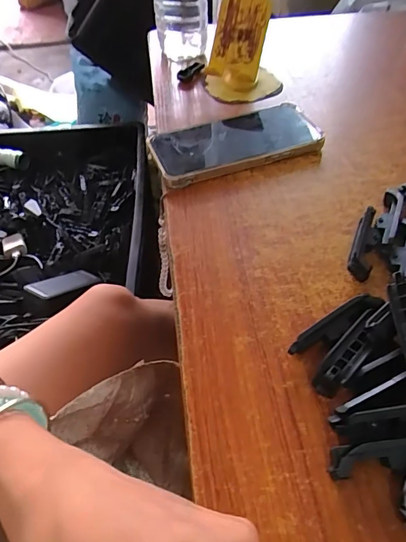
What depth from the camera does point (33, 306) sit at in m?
0.65

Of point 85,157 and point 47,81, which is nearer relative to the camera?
point 85,157

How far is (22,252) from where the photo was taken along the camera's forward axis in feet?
2.68

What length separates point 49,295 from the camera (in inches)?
25.90

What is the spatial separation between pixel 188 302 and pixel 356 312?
0.389 feet

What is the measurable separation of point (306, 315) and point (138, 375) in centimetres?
13.2

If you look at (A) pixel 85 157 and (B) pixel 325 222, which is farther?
(A) pixel 85 157

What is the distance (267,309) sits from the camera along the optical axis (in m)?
0.31

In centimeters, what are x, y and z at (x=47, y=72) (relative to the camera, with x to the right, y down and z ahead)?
(-70.0, -89.6, 192.5)

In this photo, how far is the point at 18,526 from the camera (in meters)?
0.15

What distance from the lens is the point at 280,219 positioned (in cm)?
37.6

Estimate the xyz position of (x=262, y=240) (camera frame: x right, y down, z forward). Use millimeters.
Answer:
(50, -25, 358)

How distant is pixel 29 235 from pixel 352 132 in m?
0.65

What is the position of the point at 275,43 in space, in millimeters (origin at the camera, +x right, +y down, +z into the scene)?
(122, -383, 718)

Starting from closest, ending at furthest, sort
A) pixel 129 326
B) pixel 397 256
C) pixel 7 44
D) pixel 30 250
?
pixel 397 256, pixel 129 326, pixel 30 250, pixel 7 44

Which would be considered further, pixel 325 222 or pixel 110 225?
pixel 110 225

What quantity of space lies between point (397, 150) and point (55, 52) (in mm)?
2086

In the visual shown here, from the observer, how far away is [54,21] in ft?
7.68

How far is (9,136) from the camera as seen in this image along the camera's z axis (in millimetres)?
1031

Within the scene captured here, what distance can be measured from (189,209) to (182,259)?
64 mm

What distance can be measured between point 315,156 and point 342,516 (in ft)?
1.06

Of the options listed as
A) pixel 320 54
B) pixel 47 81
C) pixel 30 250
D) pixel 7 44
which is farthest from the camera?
pixel 7 44

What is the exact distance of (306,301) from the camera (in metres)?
0.31
